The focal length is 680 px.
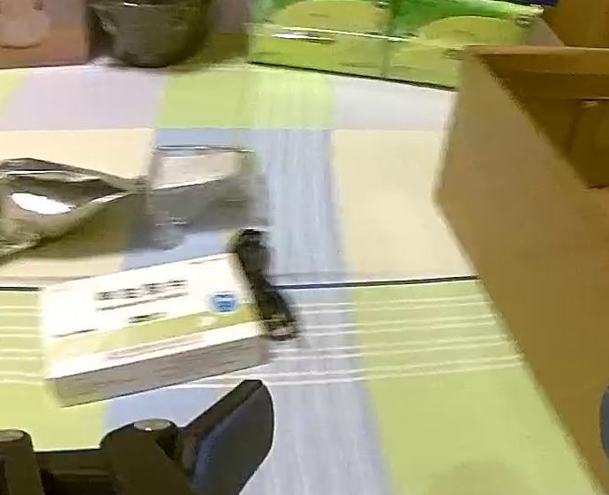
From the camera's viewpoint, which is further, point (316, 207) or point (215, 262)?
point (316, 207)

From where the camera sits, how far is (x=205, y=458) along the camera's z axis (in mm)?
111

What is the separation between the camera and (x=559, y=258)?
330 mm

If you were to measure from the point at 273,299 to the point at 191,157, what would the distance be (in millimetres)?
127

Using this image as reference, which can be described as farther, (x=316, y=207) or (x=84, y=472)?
(x=316, y=207)

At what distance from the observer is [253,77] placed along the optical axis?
1.998 ft

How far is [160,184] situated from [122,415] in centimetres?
15.7

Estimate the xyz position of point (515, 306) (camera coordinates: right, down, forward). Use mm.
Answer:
(125, 36, 390)

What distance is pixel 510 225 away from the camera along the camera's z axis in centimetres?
37.9

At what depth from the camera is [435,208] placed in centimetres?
49.0

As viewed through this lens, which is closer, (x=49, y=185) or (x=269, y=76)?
(x=49, y=185)

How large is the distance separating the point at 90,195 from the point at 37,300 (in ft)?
0.244

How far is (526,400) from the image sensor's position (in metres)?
0.367

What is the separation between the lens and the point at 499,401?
36.6 cm

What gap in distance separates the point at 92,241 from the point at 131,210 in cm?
3.8

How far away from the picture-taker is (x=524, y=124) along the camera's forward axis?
34.6 cm

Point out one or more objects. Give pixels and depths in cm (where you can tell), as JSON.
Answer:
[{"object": "black cable", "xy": [268, 287]}, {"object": "open cardboard box", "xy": [544, 233], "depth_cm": 34.1}, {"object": "silver foil pouch", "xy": [1, 214], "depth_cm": 40.2}, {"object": "white medicine box", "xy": [150, 328], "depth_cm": 36.5}, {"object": "clear packet", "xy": [200, 183]}]

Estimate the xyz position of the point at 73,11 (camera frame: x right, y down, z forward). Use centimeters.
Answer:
(-21.9, -21.0, 56.9)
